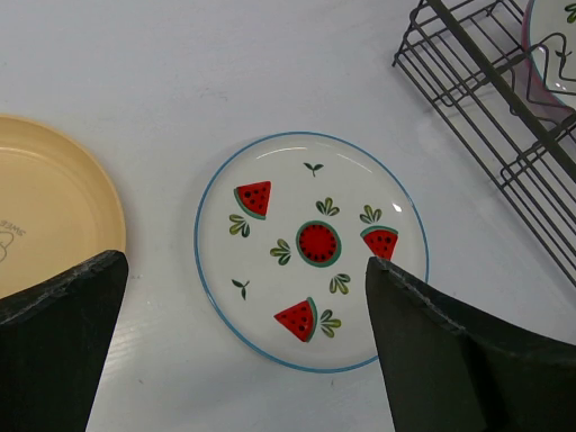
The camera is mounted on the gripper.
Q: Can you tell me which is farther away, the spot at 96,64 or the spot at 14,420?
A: the spot at 96,64
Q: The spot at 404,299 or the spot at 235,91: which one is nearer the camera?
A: the spot at 404,299
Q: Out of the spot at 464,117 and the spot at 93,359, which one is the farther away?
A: the spot at 464,117
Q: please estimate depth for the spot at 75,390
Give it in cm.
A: about 10.9cm
